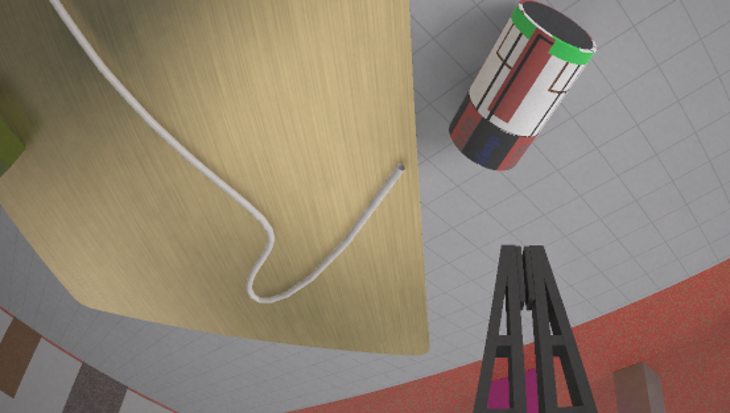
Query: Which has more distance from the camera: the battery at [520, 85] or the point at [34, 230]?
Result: The point at [34, 230].
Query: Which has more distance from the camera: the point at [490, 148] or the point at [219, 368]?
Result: The point at [219, 368].
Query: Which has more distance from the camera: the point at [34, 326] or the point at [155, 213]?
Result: The point at [34, 326].
